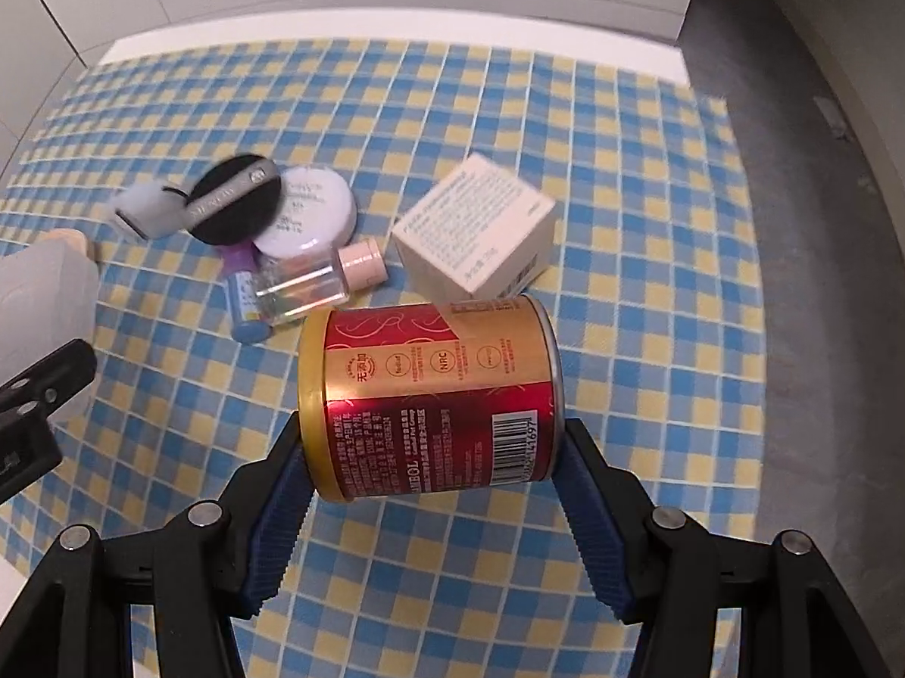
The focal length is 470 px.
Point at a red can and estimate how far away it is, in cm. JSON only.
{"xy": [415, 399], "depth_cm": 10.2}
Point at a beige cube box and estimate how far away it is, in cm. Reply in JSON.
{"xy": [478, 234], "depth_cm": 17.2}
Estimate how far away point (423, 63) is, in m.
0.284
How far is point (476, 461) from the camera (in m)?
0.106
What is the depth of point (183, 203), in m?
0.227
